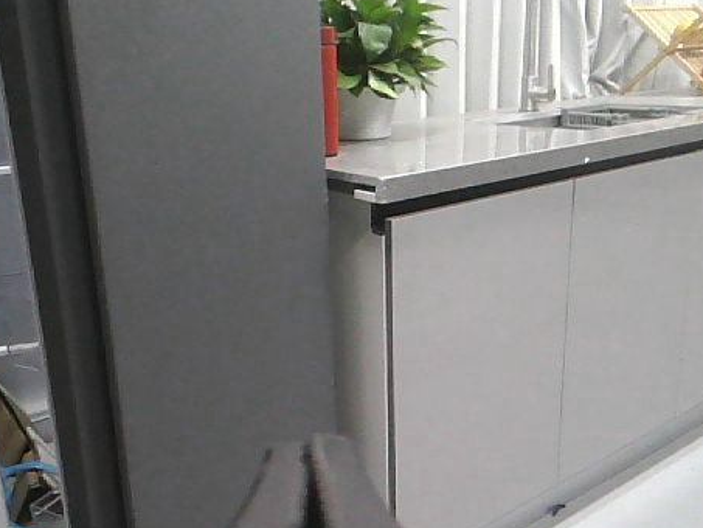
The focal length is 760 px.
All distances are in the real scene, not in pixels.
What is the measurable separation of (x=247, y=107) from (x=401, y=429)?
73.6 cm

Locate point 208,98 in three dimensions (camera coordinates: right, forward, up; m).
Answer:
(-0.154, 0.818, 0.178)

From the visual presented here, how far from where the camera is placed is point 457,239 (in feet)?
4.669

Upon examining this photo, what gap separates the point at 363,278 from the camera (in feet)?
4.345

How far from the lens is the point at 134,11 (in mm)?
747

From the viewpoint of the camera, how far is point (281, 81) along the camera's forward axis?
895mm

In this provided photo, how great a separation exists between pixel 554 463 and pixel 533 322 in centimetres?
37.9

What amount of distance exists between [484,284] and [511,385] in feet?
0.833

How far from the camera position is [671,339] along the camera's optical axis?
2.099m

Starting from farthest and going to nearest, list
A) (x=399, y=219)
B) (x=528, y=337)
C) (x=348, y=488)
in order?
(x=528, y=337)
(x=399, y=219)
(x=348, y=488)

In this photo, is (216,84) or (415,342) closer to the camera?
(216,84)

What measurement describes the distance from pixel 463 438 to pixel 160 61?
1.019 metres

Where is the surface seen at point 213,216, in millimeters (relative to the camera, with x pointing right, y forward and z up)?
(-152, 831, 52)

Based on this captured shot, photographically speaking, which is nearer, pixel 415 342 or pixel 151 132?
pixel 151 132

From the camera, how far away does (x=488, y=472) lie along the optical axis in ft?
5.246

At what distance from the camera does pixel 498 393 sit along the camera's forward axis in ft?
5.195

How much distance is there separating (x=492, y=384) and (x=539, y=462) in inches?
11.82

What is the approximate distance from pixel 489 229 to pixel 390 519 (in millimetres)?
1425

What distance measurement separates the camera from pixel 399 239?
1.317 m

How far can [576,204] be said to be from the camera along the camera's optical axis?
1.677 m

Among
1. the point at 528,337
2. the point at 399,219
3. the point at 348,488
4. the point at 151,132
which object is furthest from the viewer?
the point at 528,337

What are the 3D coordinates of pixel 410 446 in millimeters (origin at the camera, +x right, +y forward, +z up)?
(109, 1406, -337)
